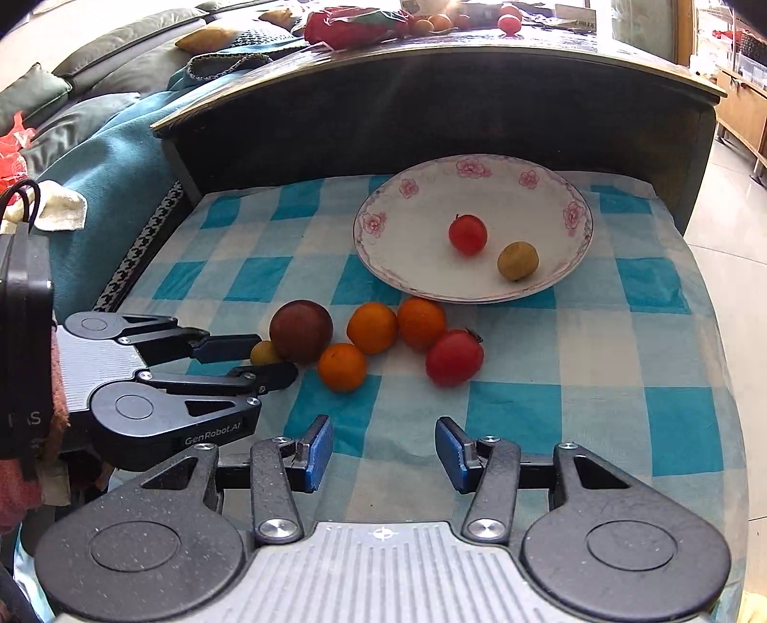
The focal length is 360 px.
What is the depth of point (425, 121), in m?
0.28
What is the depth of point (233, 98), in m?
0.28
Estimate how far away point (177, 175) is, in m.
0.38
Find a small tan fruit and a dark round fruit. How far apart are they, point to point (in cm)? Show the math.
Small tan fruit: pixel (517, 260), depth ≈ 20.9 cm
Dark round fruit: pixel (302, 325), depth ≈ 21.6 cm
Difference in the image plane ≈ 14.1 cm
Depth difference = 21.6 - 20.9 = 0.7 cm
Distance = √(difference in the image plane² + depth difference²) = √(14.1² + 0.7²) = 14.1 cm
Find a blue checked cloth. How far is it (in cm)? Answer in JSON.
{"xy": [611, 362], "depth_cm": 18.1}
